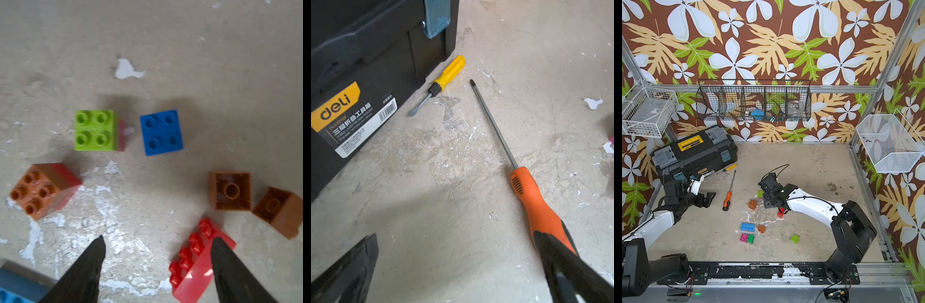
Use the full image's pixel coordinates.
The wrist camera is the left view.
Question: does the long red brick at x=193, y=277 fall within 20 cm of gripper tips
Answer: Yes.

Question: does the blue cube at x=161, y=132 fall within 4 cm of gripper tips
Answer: No.

